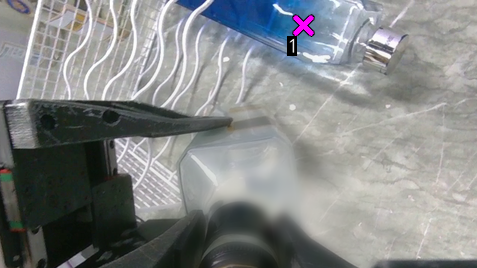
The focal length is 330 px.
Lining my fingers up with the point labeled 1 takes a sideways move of 5.6 cm to the right.
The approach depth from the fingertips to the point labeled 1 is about 23.7 cm.
